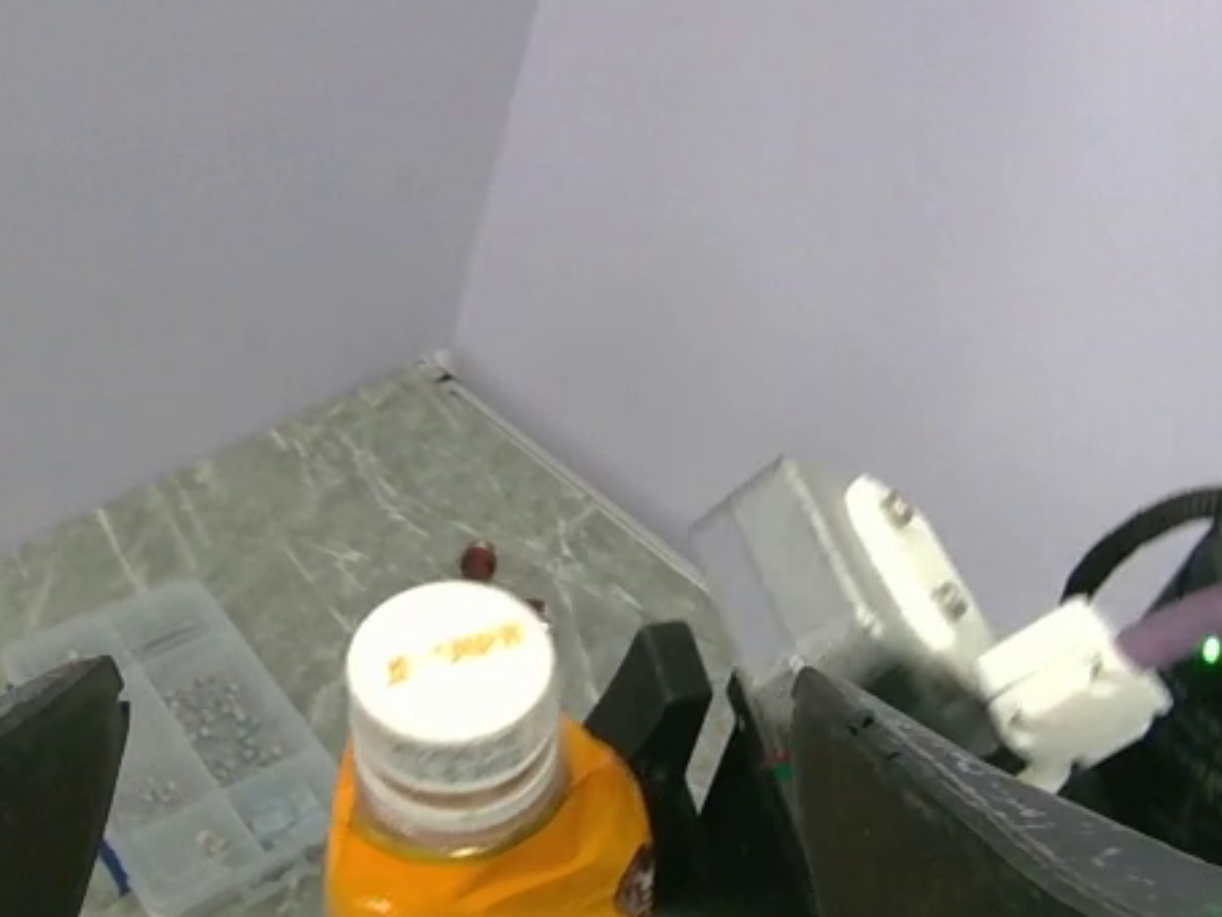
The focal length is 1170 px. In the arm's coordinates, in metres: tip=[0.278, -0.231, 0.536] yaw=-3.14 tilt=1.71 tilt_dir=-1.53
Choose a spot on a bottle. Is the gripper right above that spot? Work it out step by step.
Bottle: at (492, 864)
Spot straight below the gripper: (435, 746)
Error right in the image ~ 0.013 m
Error up in the image ~ 0.000 m
Image right, in the arm's axes = (cos(yaw), sin(yaw)) = (cos(-3.14), sin(-3.14)) = (-1.000, -0.002)
Image up, in the arm's axes = (-sin(yaw), cos(yaw)) = (0.002, -1.000)
Move = error right * image right + error up * image up = 0.013 * (-1.000, -0.002) + 0.000 * (0.002, -1.000) = (-0.013, 0.000) m
Target = tip + move = (0.278, -0.231) + (-0.013, 0.000) = (0.265, -0.231) m
Length of the move = sqrt((-0.013)**2 + 0.000**2) = 0.013 m
Lined up (within 0.02 m)? 0.013 < 0.02, so yes
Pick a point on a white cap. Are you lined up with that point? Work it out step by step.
White cap: at (451, 689)
Spot straight below the gripper: (435, 746)
Error right in the image ~ 0.001 m
Error up in the image ~ 0.008 m
Image right, in the arm's axes = (cos(yaw), sin(yaw)) = (cos(-3.14), sin(-3.14)) = (-1.000, -0.002)
Image up, in the arm's axes = (-sin(yaw), cos(yaw)) = (0.002, -1.000)
Move = error right * image right + error up * image up = 0.001 * (-1.000, -0.002) + 0.008 * (0.002, -1.000) = (-0.001, -0.008) m
Target = tip + move = (0.278, -0.231) + (-0.001, -0.008) = (0.277, -0.239) m
Length of the move = sqrt((-0.001)**2 + (-0.008)**2) = 0.008 m
Lined up (within 0.02 m)? 0.008 < 0.02, so yes
